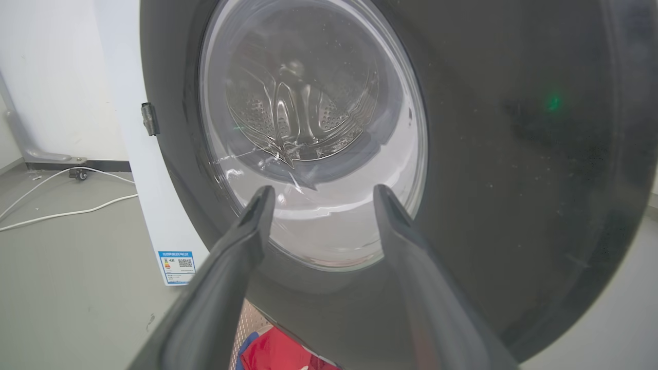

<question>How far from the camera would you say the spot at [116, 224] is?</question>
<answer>about 783 millimeters</answer>
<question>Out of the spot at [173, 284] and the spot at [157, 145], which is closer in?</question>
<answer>the spot at [157, 145]</answer>
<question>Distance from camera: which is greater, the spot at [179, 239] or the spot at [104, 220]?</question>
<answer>the spot at [104, 220]</answer>
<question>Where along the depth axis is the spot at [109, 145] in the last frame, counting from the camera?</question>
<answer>about 970 millimeters</answer>
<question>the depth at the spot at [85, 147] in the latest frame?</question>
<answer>about 955 millimeters</answer>
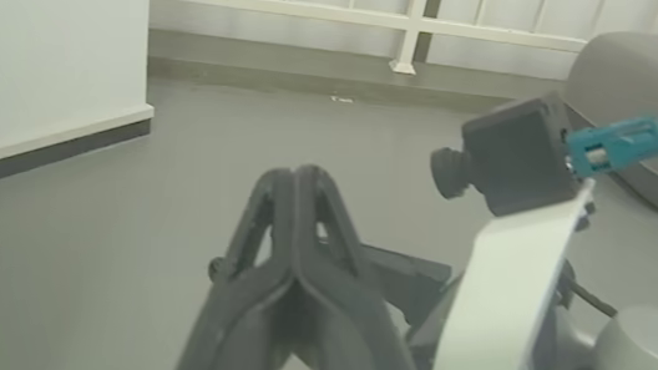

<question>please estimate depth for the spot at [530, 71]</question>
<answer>about 2094 millimeters</answer>
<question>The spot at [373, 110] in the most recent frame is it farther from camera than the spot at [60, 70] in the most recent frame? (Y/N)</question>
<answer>Y</answer>
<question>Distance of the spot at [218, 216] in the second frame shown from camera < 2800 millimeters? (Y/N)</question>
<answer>Y</answer>
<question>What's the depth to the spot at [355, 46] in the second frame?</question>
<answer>about 2047 millimeters</answer>
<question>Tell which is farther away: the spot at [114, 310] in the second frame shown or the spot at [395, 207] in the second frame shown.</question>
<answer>the spot at [395, 207] in the second frame shown</answer>
